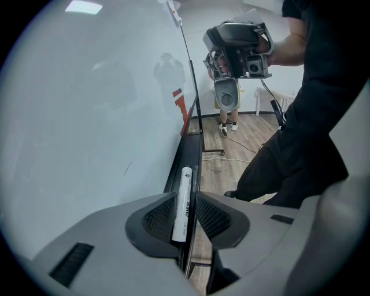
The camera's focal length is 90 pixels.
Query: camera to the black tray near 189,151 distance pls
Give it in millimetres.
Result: around 203 millimeters
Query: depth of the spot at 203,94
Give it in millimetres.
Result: around 1882 millimeters
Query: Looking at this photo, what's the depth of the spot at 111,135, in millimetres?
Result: around 62 millimeters
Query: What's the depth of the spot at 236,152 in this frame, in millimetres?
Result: around 1188 millimeters
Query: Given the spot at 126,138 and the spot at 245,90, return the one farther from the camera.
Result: the spot at 245,90
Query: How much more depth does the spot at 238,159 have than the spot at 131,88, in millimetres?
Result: around 1016 millimeters
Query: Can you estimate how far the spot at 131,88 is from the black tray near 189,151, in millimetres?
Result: around 162 millimeters
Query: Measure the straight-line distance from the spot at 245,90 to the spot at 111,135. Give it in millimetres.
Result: around 2609 millimeters
